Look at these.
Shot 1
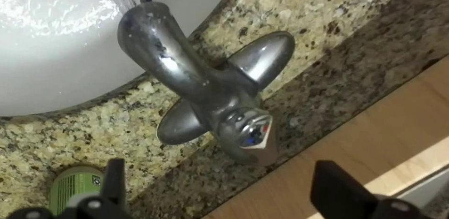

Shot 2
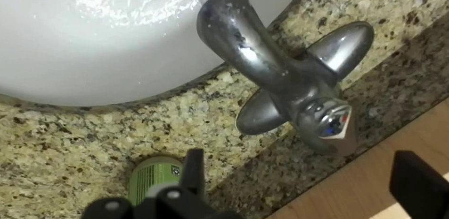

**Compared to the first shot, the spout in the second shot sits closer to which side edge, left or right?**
right

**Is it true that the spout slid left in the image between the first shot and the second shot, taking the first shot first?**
no

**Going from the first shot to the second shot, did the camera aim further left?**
yes

